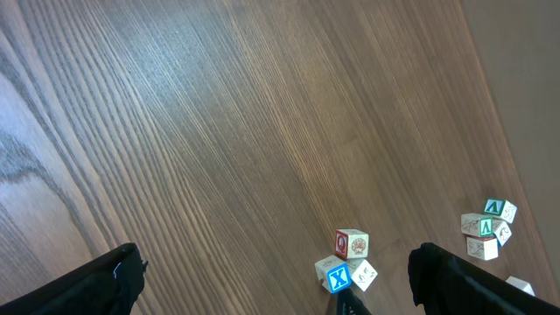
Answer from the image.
To touch the horse cube located at x=331, y=267 and then the pale cube located at x=481, y=246, should the gripper travel to the right or left?
(A) right
(B) left
A
Were the wrist camera rolled upside down about its lens axis, would the pale cube located at x=481, y=246 show up to the right or left of the horse cube located at x=331, y=267?
(A) left
(B) right
A
Hit the blue-faced cube located at x=500, y=208 sideways toward the nearest side edge of the frame. Which way is that, right or left?
(A) left
(B) right
B
